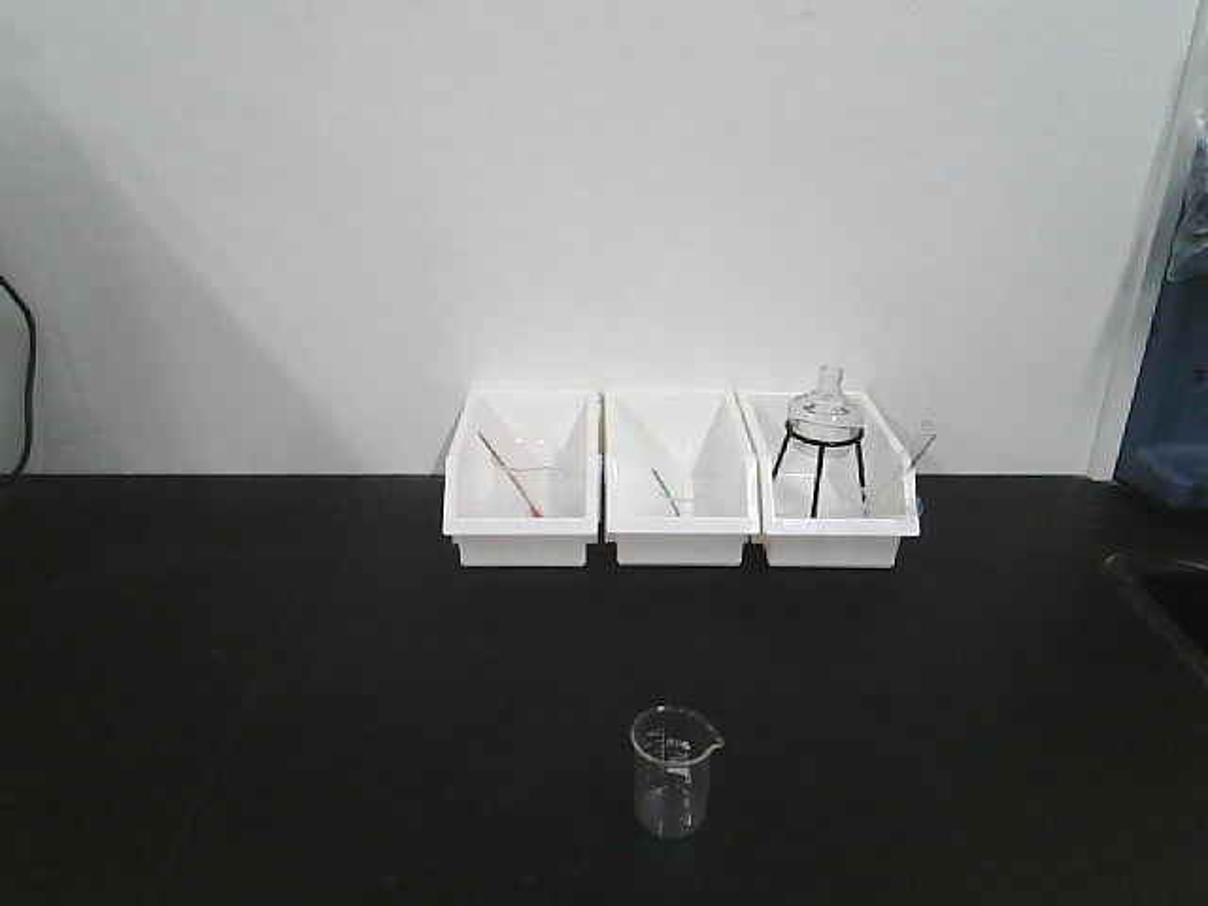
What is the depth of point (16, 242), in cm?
103.1
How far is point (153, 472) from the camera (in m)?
1.15
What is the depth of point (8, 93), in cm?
95.9
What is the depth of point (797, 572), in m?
0.96
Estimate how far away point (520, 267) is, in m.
1.05
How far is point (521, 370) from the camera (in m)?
1.10
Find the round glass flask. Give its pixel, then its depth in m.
(827, 423), 0.967 m
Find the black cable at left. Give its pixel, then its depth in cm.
(4, 282), 103.2 cm
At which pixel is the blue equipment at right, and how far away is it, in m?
(1163, 453), 1.088 m
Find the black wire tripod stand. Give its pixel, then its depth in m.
(857, 440), 1.050 m
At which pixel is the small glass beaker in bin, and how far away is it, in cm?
(531, 455), 111.5 cm
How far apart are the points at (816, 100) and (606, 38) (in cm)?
22.9
